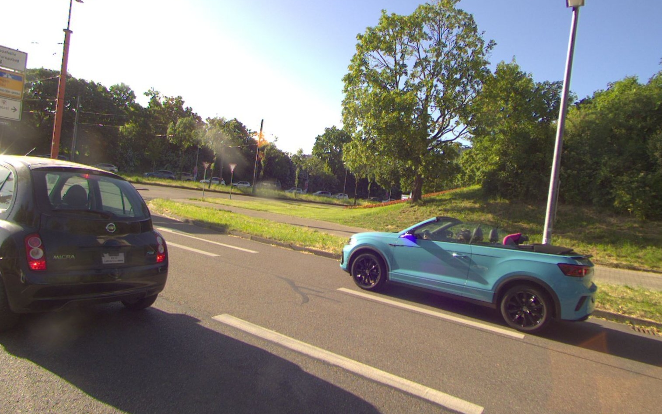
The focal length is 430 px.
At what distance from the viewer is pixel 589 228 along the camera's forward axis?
17.4 m

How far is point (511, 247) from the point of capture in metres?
7.78

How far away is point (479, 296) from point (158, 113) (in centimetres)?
7522

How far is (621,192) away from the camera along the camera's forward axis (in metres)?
18.0

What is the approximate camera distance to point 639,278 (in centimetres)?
1229

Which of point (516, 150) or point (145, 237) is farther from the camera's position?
point (516, 150)

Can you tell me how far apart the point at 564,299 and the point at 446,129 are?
19.0 meters

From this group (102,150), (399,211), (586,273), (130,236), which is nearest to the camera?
(130,236)

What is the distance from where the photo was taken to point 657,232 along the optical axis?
1635 cm

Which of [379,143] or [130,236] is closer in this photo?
[130,236]

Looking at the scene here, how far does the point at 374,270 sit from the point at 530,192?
15525mm

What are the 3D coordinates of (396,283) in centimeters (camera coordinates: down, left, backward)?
(127, -113, -754)

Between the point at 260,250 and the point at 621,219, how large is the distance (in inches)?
592

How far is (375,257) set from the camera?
773 cm

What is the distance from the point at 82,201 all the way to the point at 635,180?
778 inches

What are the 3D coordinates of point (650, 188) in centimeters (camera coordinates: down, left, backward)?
(-72, -1280, -1773)

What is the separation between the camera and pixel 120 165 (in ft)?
225

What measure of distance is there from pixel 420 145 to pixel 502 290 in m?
13.9

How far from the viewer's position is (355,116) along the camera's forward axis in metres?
21.9

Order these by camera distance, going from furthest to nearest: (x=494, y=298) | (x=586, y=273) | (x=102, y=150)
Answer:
1. (x=102, y=150)
2. (x=494, y=298)
3. (x=586, y=273)

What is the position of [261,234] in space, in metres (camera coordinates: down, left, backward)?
(0.81, 2.10, -13.02)

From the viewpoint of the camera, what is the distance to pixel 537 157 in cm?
2028

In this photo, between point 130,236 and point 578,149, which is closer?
point 130,236
